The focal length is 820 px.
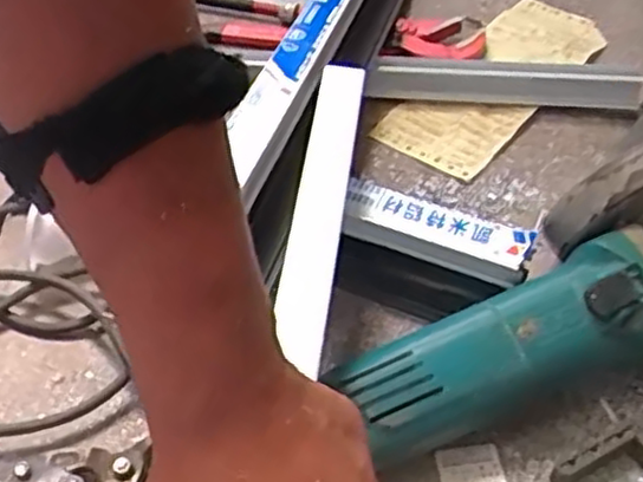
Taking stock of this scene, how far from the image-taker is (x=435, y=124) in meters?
0.605

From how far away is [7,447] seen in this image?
450mm

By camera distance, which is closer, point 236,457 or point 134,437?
point 236,457

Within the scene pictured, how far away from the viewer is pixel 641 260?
1.384 feet

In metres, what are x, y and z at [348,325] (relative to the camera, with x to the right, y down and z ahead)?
(0.016, 0.051, 0.497)

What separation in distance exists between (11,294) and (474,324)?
0.292 metres

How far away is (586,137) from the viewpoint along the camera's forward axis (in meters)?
0.586

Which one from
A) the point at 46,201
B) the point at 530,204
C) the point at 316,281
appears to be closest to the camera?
the point at 46,201

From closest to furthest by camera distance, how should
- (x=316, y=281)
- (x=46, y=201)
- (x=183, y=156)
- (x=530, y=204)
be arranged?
(x=183, y=156) → (x=46, y=201) → (x=316, y=281) → (x=530, y=204)

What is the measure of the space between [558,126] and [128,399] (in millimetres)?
354

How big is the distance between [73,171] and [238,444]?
0.332 feet

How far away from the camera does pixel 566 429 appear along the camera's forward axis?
450 mm

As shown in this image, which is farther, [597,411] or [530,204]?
[530,204]

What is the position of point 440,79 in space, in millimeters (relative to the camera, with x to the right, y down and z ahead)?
(89, -121, 614)

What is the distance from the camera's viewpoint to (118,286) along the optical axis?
10.19 inches

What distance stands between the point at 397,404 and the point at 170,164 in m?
0.219

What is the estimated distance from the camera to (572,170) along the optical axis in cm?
56.6

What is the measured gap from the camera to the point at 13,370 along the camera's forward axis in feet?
1.610

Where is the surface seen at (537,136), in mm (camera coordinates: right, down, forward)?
(154, -75, 592)

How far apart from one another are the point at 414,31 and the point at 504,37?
0.244 ft

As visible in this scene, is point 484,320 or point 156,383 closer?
point 156,383

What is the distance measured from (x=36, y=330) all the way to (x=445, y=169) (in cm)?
29.6

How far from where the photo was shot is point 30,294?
51.9 cm
